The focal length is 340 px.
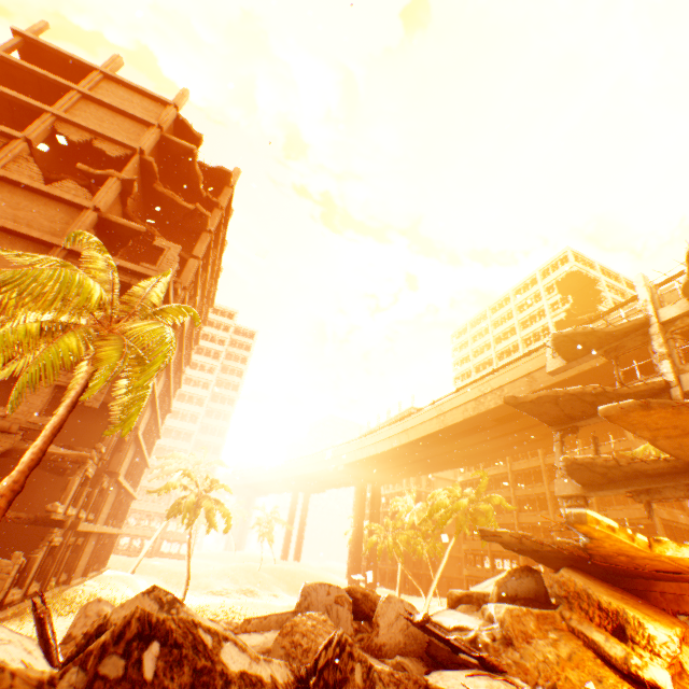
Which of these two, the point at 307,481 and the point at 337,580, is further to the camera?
the point at 307,481

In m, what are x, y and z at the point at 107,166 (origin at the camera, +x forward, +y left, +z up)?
(24.27, 16.72, 12.55)

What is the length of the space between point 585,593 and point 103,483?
953 inches

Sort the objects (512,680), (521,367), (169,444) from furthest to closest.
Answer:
(169,444) → (521,367) → (512,680)

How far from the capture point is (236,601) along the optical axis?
4078 cm

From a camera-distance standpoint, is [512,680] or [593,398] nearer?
[512,680]

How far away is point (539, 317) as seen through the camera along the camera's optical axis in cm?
5088

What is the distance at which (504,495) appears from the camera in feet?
146

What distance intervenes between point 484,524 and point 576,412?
20973 millimetres

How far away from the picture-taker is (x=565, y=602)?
988 centimetres

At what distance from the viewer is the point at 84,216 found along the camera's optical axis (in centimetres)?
1936

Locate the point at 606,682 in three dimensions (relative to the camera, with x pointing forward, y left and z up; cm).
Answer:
(783, -596, -767)

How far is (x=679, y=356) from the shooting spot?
12648 millimetres

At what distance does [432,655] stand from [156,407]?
27.5 m

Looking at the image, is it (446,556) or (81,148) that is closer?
(81,148)

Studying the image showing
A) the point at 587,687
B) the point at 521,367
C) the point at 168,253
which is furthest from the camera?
the point at 521,367

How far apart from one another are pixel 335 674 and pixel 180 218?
30.0 meters

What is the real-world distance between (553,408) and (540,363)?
1383 centimetres

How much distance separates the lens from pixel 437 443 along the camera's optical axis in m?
42.3

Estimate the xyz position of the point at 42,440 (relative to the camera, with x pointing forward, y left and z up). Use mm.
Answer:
(9008, 7896, -2519)

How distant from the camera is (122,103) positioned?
2470 cm

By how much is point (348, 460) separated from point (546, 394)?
143ft

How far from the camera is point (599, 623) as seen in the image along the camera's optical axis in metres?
9.03
